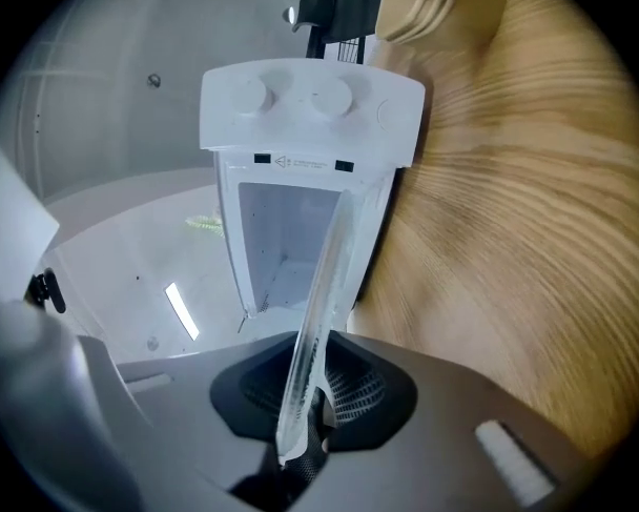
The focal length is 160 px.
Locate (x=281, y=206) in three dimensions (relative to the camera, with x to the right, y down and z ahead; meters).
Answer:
(-0.114, -0.146, 0.452)

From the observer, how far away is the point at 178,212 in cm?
225.3

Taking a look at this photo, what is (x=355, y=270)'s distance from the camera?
0.260 metres

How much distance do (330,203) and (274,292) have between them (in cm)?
29.9

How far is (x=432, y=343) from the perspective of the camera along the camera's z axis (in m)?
0.108

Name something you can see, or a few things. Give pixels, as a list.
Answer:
- microwave [311, 104]
- plate [323, 303]

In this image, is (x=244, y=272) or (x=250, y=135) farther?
(x=244, y=272)

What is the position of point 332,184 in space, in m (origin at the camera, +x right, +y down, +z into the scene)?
(0.016, -0.090, 0.190)

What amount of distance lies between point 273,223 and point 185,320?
2.781 metres

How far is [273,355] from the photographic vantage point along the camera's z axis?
7.4cm

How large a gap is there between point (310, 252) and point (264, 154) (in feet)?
1.298

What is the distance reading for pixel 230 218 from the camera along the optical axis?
0.221m

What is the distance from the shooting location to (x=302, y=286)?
1.539 feet

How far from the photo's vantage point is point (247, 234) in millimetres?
248

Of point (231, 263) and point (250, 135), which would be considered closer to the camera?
point (250, 135)

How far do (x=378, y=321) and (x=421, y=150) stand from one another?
235 millimetres

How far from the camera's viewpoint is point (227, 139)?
0.136 meters

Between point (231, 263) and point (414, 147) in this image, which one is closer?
point (414, 147)
